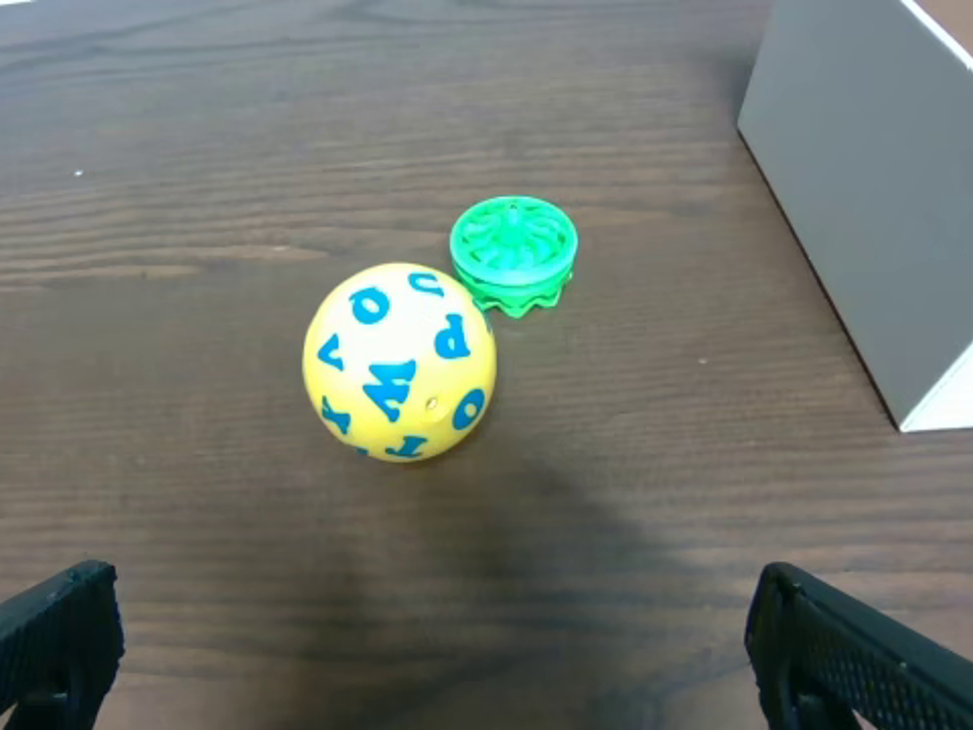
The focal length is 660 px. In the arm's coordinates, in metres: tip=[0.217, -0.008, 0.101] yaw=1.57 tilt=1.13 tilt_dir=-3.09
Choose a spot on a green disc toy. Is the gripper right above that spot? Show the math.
Green disc toy: pixel (511, 234)
Going straight down, the gripper lands: below the image
Error right in the image ≈ 0.028 m
Error up in the image ≈ 0.179 m
Image right, in the arm's axes = (cos(yaw), sin(yaw)) = (cos(1.57), sin(1.57)) = (0.001, 1.000)
Image up, in the arm's axes = (-sin(yaw), cos(yaw)) = (-1.000, 0.001)
Move = error right * image right + error up * image up = 0.028 * (0.001, 1.000) + 0.179 * (-1.000, 0.001) = (-0.179, 0.028) m
New position = tip + move = (0.217, -0.008) + (-0.179, 0.028) = (0.038, 0.020) m
Length of the move = sqrt((-0.179)^2 + 0.028^2) = 0.181 m
Lined up (within 0.02 m)? 0.181 >= 0.02, so no
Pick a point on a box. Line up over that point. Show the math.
Box: pixel (903, 118)
Going straight down, the gripper lands: below the image
Error right in the image ≈ 0.152 m
Error up in the image ≈ 0.163 m
Image right, in the arm's axes = (cos(yaw), sin(yaw)) = (cos(1.57), sin(1.57)) = (0.001, 1.000)
Image up, in the arm's axes = (-sin(yaw), cos(yaw)) = (-1.000, 0.001)
Move = error right * image right + error up * image up = 0.152 * (0.001, 1.000) + 0.163 * (-1.000, 0.001) = (-0.163, 0.152) m
New position = tip + move = (0.217, -0.008) + (-0.163, 0.152) = (0.054, 0.144) m
Length of the move = sqrt((-0.163)^2 + 0.152^2) = 0.223 m
Lined up to begin with (within 0.02 m)? 0.223 >= 0.02, so no
